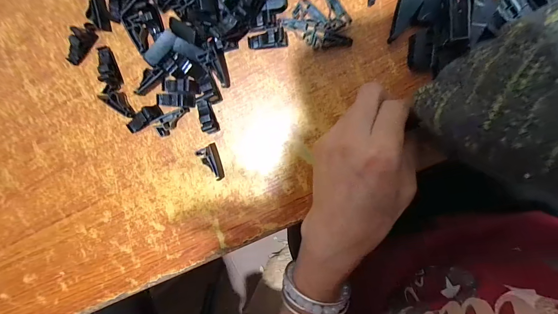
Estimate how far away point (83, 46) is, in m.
0.196
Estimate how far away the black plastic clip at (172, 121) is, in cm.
21.0
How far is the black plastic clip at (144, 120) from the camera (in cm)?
20.8
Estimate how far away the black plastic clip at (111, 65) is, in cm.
20.4
